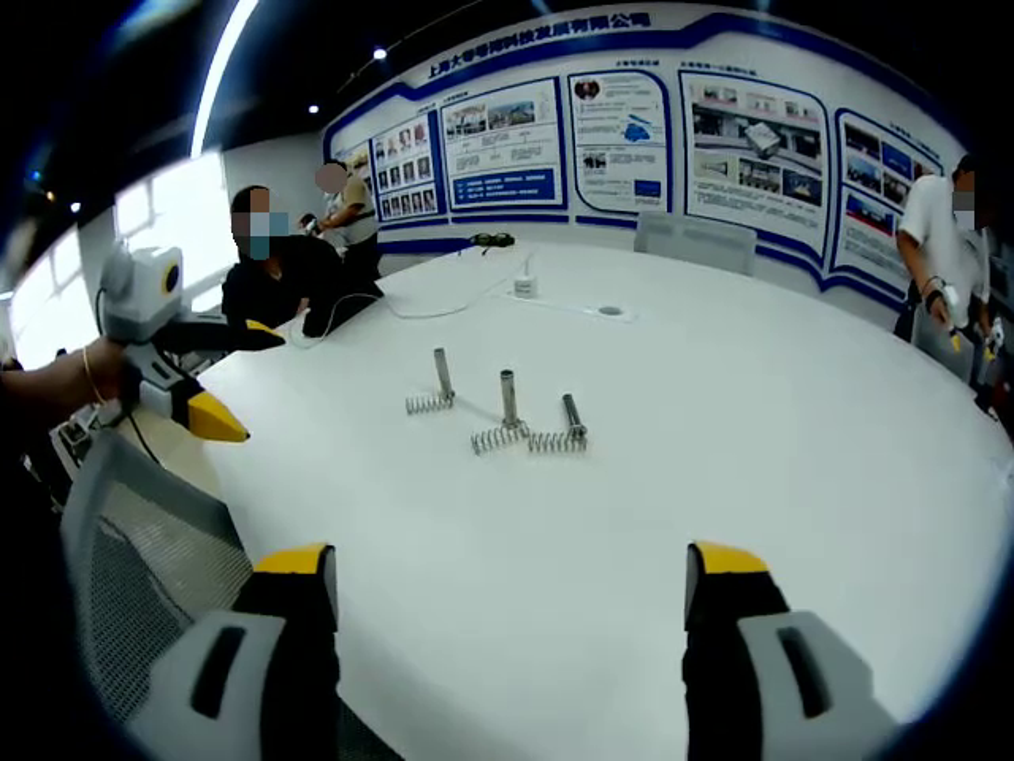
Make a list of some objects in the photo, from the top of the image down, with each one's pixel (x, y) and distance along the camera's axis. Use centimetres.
gray mesh chair: [707, 243]; 86.9 cm
white charger: [525, 286]; 60.3 cm
silver metal pin: [507, 387]; 29.4 cm
silver metal pin: [447, 390]; 36.2 cm
metal spring: [430, 403]; 35.9 cm
silver metal pin: [577, 428]; 28.2 cm
metal spring: [499, 436]; 31.0 cm
metal spring: [539, 443]; 29.8 cm

